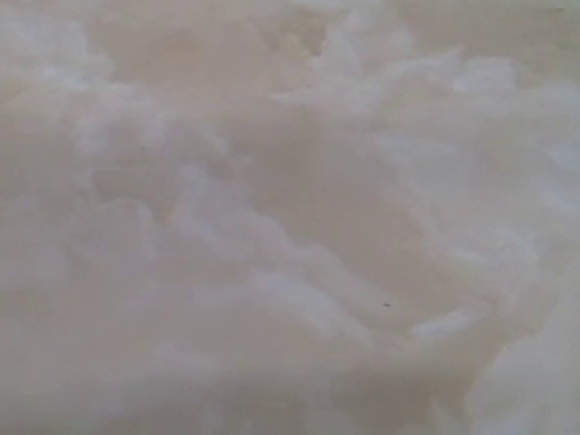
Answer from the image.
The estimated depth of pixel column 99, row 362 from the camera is 16.8 centimetres.
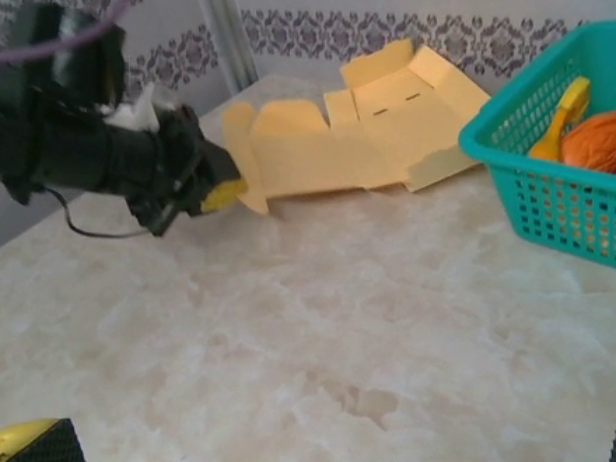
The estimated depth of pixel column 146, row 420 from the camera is 41.5 centimetres.
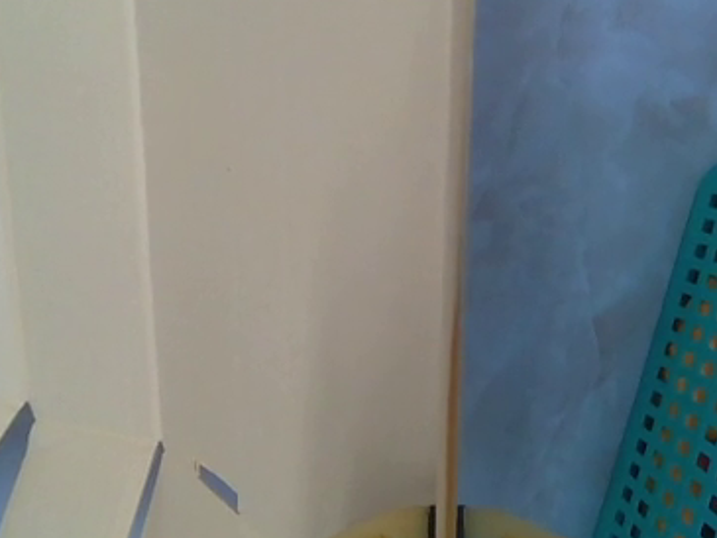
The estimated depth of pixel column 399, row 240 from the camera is 11.3 centimetres.
